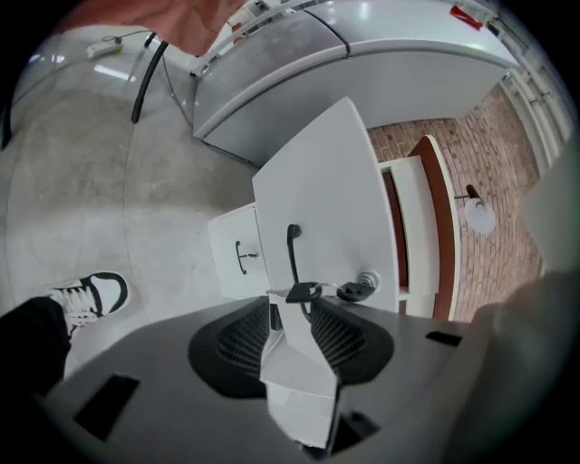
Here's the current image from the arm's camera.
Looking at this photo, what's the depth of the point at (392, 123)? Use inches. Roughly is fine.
23
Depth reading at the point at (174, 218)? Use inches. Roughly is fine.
16
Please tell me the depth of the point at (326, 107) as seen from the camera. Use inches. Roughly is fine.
18
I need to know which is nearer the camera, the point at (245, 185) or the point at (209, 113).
point at (209, 113)
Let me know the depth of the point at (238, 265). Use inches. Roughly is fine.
18
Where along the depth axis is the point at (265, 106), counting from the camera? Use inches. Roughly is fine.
16
